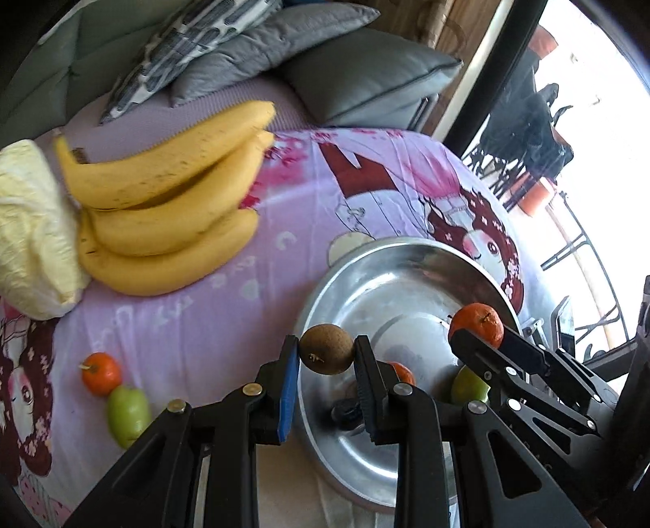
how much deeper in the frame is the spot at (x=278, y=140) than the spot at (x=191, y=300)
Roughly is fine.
121 mm

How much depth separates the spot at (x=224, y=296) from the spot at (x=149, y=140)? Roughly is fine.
75 mm

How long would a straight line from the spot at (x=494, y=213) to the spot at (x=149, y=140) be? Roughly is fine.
552 mm

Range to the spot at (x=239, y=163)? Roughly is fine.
181 mm

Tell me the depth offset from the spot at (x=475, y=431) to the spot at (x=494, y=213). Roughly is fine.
263 mm

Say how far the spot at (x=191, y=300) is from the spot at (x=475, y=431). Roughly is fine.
206 mm

